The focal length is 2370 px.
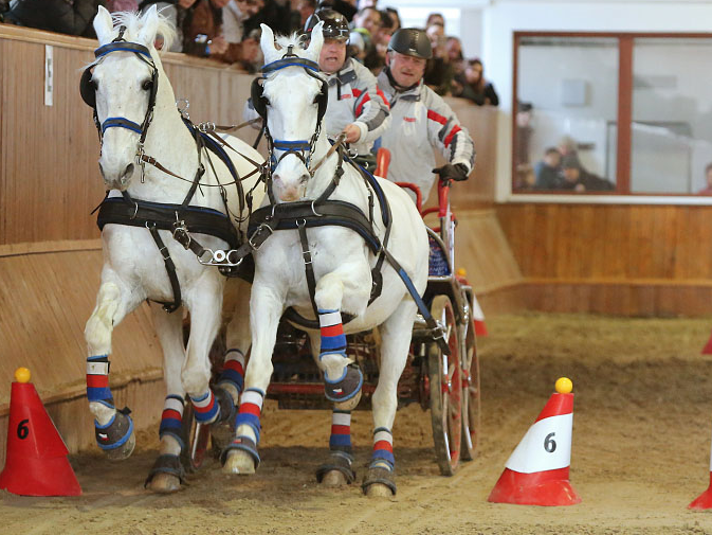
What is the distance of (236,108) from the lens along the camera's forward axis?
1868 cm

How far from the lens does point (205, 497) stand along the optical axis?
37.7 ft

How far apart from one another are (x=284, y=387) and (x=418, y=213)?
3.98ft

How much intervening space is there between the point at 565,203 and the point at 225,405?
2363 centimetres

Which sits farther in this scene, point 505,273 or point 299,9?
point 505,273

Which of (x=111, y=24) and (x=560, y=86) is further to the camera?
(x=560, y=86)

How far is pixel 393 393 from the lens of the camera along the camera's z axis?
1238 centimetres

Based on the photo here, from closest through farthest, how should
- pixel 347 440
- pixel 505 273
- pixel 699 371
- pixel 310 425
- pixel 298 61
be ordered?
pixel 298 61
pixel 347 440
pixel 310 425
pixel 699 371
pixel 505 273

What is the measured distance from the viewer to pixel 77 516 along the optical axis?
34.7ft

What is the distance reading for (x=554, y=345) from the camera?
2589cm

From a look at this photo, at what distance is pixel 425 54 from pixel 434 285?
174 centimetres

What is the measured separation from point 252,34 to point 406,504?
8925 mm

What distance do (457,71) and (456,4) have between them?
10.1 ft

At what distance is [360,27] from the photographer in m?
26.1

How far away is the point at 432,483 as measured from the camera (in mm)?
12582

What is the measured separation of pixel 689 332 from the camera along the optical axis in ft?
95.7

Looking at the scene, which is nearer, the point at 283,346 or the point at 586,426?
the point at 283,346

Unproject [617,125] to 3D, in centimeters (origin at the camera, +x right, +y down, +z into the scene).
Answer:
(389, -211, 3524)

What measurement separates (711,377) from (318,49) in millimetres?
11430

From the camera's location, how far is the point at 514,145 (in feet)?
116

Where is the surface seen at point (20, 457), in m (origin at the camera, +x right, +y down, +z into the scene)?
(-1.61, 0.91, 11.37)

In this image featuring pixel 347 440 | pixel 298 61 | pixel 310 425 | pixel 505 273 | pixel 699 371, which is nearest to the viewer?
pixel 298 61

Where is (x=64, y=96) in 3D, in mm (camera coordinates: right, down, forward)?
(-1773, -1034, 14386)
